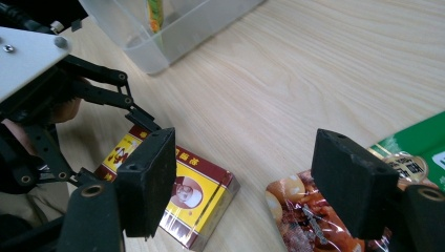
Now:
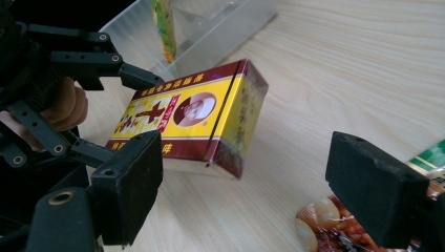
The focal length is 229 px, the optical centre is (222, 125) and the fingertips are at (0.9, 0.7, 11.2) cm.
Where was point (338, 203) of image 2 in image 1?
[305, 180]
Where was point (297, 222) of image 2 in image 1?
[266, 194]
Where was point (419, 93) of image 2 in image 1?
[386, 89]
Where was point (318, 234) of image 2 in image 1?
[284, 206]
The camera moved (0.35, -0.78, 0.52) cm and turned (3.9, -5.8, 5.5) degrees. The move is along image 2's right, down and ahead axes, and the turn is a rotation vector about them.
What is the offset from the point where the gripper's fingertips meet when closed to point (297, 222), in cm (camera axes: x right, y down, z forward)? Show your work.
In image 1: (266, 194)
Lens distortion: small
Corrected for the turn = (266, 194) rotated by (-3.9, 5.8, -5.5) degrees = (299, 208)
Disparity in y = 208 - 222 = -14 px
Pixels from centre = 208 - 125 = 83 px
Depth = (focal length × move down - pixels from centre × move ahead) / disparity = (229 × (-0.78) - 83 × 0.52) / (-14) = (-178.62 - 43.16) / (-14) = -221.78 / (-14) = 15.8 cm
Right of the camera = (x - centre x) × depth / focal length = (297 - 222) × 15.8 / 229 = 5.2 cm
Down from the camera = (y - centre y) × depth / focal length = (222 - 125) × 15.8 / 229 = 6.7 cm
From the fingertips = (right, down, depth) - fingertips = (5.2, 6.7, 15.8) - (0.9, 0.7, 11.2) = (4.3, 6.0, 4.6) cm
Between the fingers? no
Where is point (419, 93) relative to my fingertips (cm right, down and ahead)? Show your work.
In image 1: (386, 89)
Lens distortion: small
Corrected for the turn = (386, 89) rotated by (-3.9, 5.8, -5.5) degrees = (418, 85)
Disparity in y = 85 - 93 = -8 px, too small to triangulate
Depth by eye ≈ 17.9 cm
Right of the camera ≈ 15.6 cm
Down from the camera ≈ -2.5 cm
From the fingertips = (right, down, depth) - fingertips = (15.6, -2.5, 17.9) - (0.9, 0.7, 11.2) = (14.7, -3.2, 6.7) cm
Between the fingers? no
